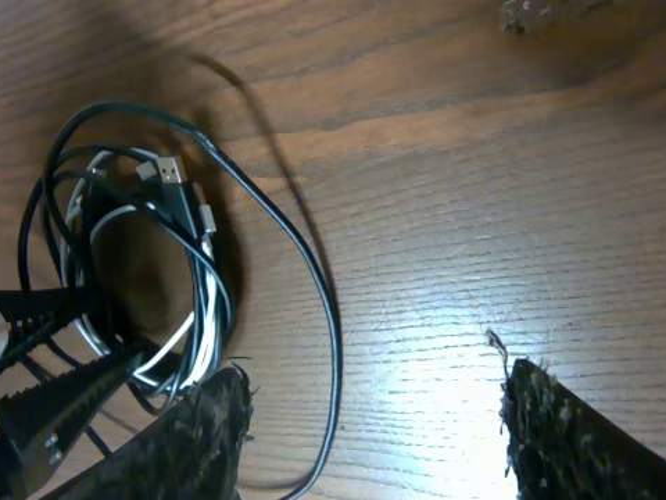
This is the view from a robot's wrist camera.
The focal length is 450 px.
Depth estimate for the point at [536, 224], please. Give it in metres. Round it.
0.18 m
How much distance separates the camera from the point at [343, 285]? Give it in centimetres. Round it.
22 cm
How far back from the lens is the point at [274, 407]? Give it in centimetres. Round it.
25 cm
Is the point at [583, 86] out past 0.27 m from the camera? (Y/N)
N
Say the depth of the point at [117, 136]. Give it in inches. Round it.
10 in
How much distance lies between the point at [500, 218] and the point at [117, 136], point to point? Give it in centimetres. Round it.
21 cm
